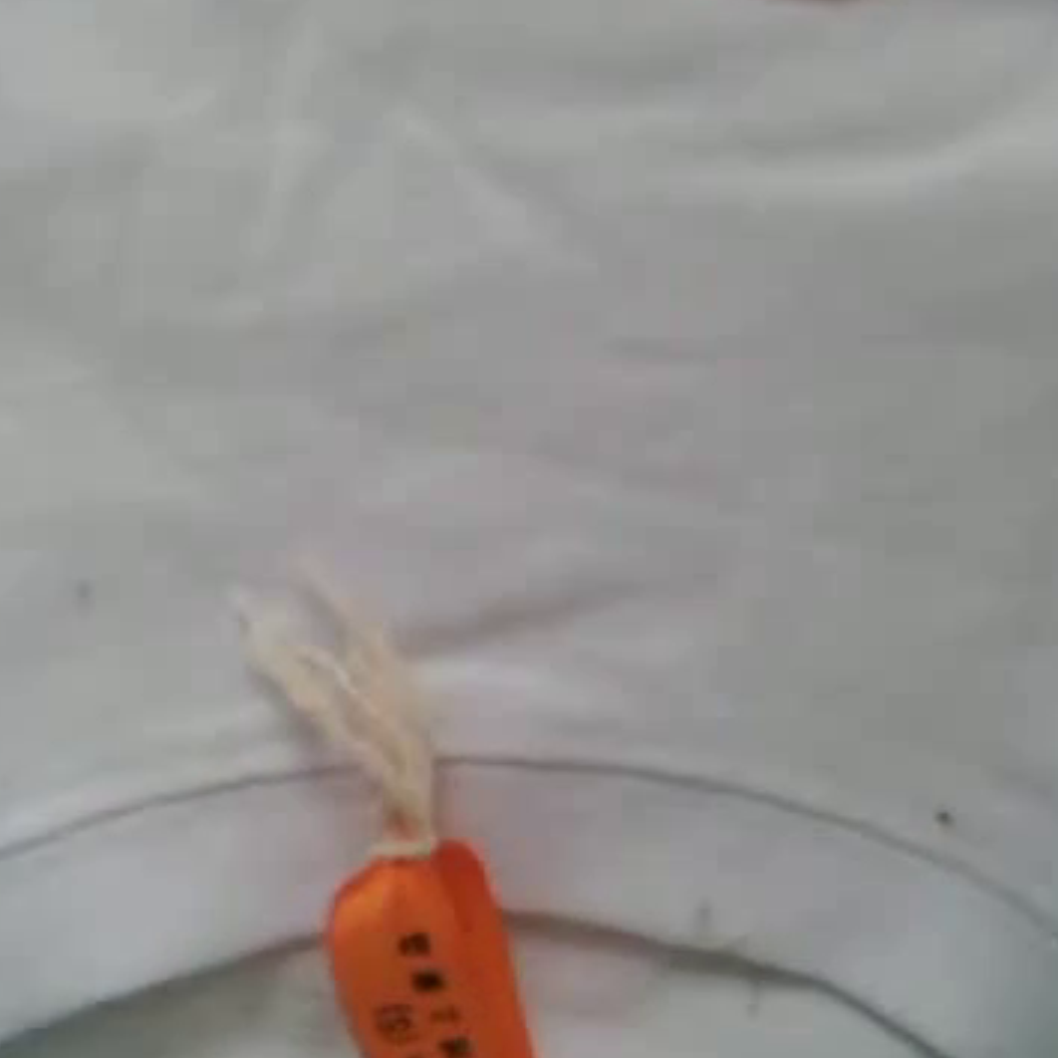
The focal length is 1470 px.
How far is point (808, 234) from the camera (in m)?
0.143
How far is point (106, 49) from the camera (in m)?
0.139
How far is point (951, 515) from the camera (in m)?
0.150
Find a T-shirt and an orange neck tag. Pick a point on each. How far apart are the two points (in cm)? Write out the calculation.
T-shirt: pixel (150, 171), depth ≈ 14.2 cm
Orange neck tag: pixel (416, 930), depth ≈ 14.1 cm
Difference in the image plane ≈ 7.7 cm
Depth difference = 14.2 − 14.1 = 0.1 cm
Total distance = √(difference in the image plane² + depth difference²) = √(7.7² + 0.1²) = 7.7 cm
